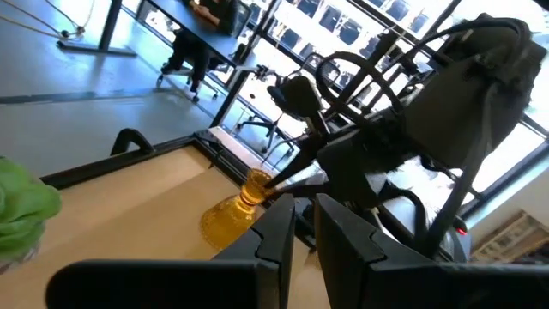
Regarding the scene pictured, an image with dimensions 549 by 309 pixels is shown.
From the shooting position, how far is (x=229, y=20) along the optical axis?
2497mm

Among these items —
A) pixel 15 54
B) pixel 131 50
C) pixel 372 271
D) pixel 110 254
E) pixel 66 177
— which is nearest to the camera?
pixel 372 271

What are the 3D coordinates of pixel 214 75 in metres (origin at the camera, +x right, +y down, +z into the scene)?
(-0.719, -0.950, 3.204)

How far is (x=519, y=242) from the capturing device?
9.395ft

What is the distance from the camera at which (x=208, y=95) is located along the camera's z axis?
322.1 centimetres

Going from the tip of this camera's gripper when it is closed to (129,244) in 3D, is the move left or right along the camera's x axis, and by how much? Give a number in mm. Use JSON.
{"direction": "left", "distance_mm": 152}

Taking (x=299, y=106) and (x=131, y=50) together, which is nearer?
(x=299, y=106)

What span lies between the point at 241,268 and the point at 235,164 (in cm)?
71.6

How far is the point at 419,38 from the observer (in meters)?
2.98

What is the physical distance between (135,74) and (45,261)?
9.295 feet

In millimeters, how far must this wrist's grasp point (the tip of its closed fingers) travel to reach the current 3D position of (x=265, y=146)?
2953

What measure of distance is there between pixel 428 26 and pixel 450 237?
2709 millimetres

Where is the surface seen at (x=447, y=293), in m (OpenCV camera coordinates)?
(0.022, 0.018, 0.035)

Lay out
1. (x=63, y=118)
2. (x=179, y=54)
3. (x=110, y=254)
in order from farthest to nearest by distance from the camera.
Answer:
1. (x=179, y=54)
2. (x=63, y=118)
3. (x=110, y=254)

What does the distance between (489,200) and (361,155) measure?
3631mm

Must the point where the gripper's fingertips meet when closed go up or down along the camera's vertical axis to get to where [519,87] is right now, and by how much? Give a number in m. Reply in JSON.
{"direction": "up", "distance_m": 0.064}

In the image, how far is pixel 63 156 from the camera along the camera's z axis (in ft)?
4.91

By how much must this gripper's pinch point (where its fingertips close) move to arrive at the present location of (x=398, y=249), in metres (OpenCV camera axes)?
(0.018, 0.002, -0.046)

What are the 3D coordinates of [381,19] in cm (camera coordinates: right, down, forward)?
(115.0, -152.2, 304.1)

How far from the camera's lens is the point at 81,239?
0.799 ft

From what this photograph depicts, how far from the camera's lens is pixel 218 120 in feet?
7.78

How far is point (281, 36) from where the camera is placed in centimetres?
338.8

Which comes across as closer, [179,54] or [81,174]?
[81,174]

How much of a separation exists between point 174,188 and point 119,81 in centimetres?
248.5

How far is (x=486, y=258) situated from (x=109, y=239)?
12.626ft

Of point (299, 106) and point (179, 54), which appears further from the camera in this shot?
point (179, 54)

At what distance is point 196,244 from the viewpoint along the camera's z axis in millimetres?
308
